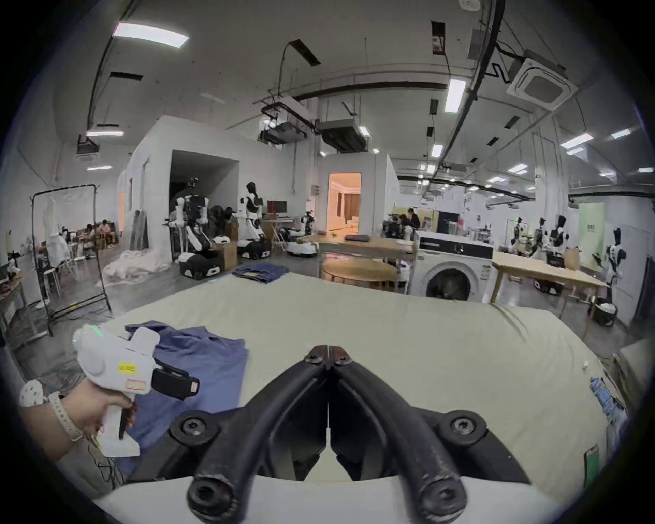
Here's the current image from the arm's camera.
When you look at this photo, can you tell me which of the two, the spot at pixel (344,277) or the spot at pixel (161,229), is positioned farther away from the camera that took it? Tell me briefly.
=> the spot at pixel (161,229)
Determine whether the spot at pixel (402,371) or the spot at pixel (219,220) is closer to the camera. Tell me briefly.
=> The spot at pixel (402,371).
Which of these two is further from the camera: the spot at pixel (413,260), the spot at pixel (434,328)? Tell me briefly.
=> The more distant is the spot at pixel (413,260).
